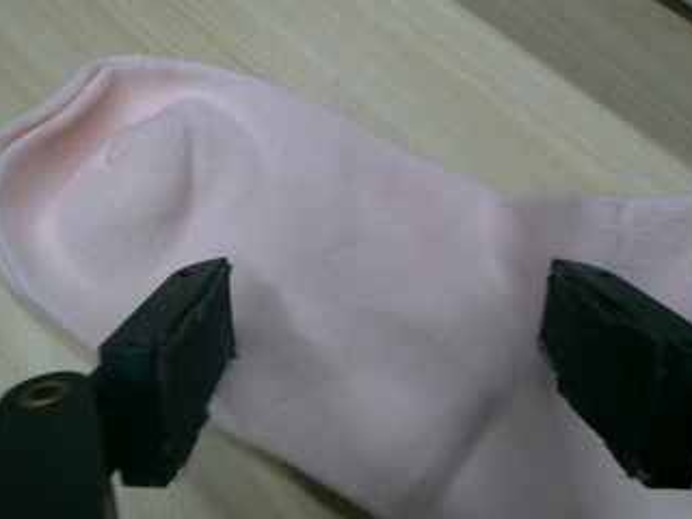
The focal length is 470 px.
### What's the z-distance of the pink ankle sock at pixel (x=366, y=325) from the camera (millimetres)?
The depth of the pink ankle sock at pixel (x=366, y=325) is 115 mm.

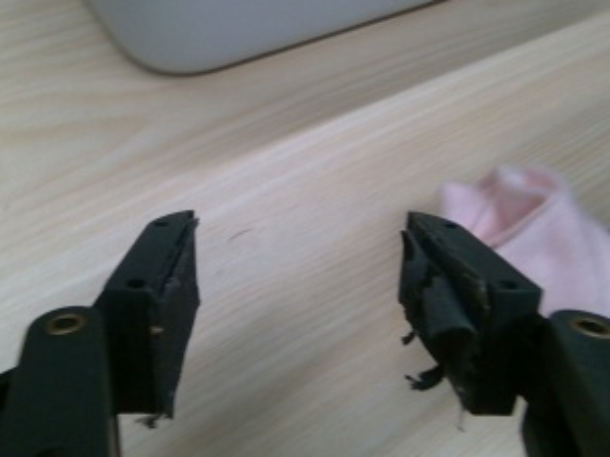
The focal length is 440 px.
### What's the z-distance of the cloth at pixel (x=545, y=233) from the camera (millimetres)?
The depth of the cloth at pixel (x=545, y=233) is 123 mm.

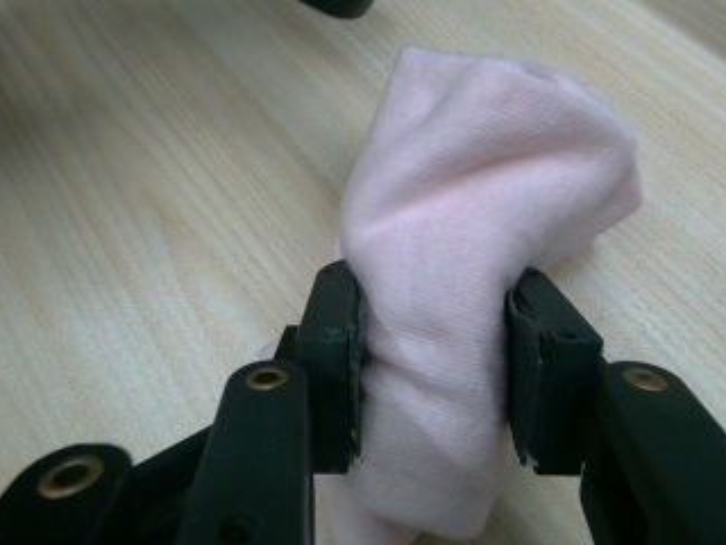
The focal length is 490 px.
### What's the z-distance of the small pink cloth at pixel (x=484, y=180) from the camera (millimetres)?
The depth of the small pink cloth at pixel (x=484, y=180) is 72 mm.

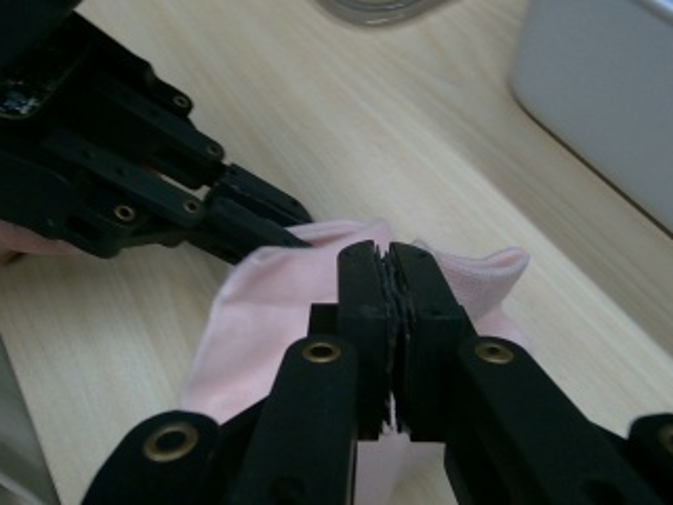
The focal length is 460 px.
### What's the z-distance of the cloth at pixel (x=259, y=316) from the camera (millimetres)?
The depth of the cloth at pixel (x=259, y=316) is 164 mm.

